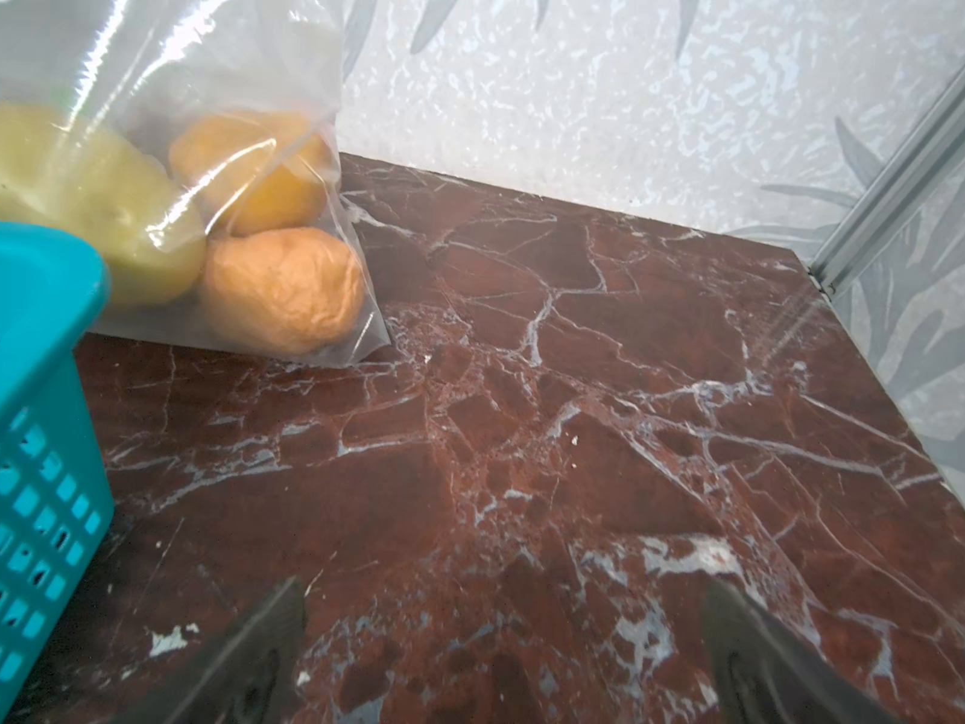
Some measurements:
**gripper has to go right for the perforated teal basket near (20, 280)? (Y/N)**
N

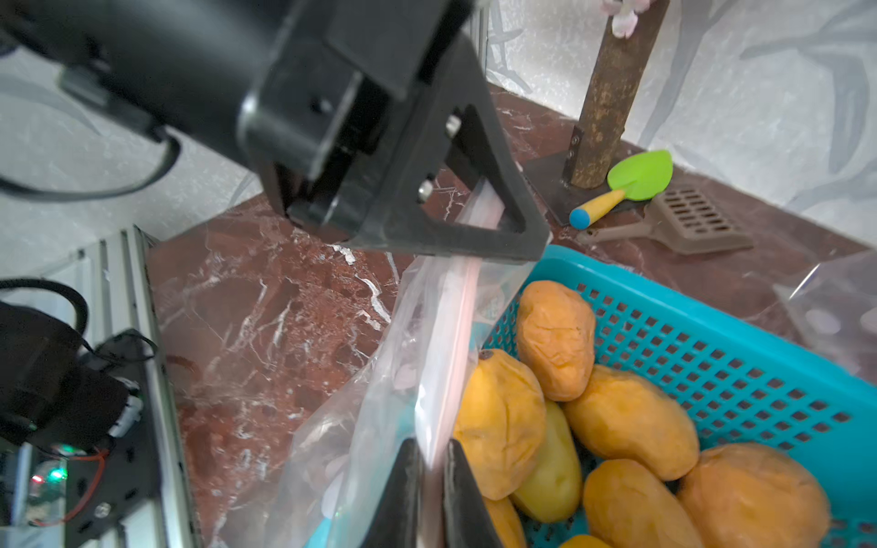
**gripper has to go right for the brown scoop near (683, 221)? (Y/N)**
Y

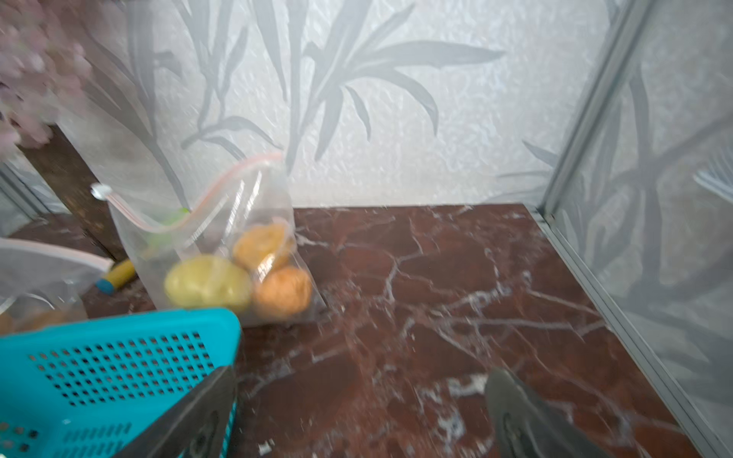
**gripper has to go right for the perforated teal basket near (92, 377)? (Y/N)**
N

